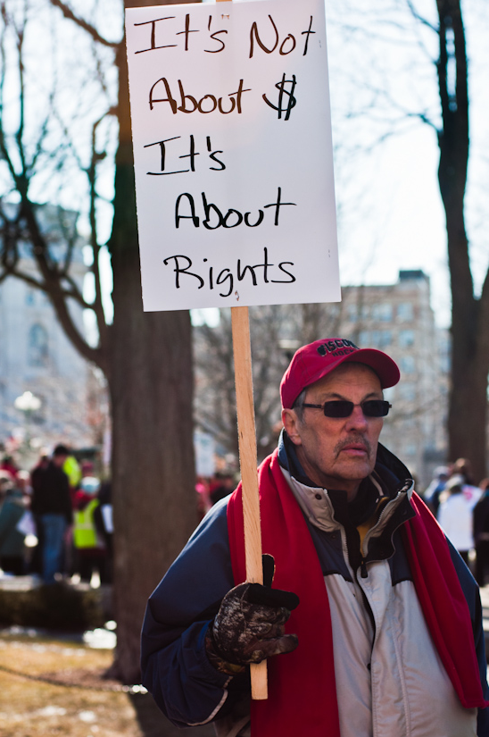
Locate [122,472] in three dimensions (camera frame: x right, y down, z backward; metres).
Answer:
(-0.99, 0.84, -8.17)

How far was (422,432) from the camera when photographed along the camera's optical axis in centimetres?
7706

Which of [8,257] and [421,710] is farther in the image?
[8,257]

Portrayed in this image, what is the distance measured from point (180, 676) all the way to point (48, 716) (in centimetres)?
516

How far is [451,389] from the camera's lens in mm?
16629

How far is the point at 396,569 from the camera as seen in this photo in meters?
2.54

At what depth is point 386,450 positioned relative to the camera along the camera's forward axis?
2794 mm

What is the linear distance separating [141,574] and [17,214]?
10.9m

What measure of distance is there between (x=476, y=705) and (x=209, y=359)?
26.6m

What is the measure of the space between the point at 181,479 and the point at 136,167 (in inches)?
224

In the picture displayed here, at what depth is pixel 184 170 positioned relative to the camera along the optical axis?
8.75 ft

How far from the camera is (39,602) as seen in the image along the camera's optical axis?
11.6 m

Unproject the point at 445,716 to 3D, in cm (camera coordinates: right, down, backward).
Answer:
(48, 84, -243)

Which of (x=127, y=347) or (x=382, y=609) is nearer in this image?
(x=382, y=609)

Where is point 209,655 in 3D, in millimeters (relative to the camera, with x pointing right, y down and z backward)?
(-83, 674, -2374)

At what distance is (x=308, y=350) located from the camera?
275 centimetres

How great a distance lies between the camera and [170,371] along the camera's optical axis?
8.17 m

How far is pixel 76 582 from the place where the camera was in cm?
1407

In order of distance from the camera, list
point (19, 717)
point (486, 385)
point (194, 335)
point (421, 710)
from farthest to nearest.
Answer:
point (194, 335), point (486, 385), point (19, 717), point (421, 710)

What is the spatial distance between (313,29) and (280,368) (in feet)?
78.2

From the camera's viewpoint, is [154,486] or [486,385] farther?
[486,385]

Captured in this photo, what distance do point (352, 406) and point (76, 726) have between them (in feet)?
16.3

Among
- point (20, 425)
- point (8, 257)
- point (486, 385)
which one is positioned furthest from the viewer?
point (20, 425)
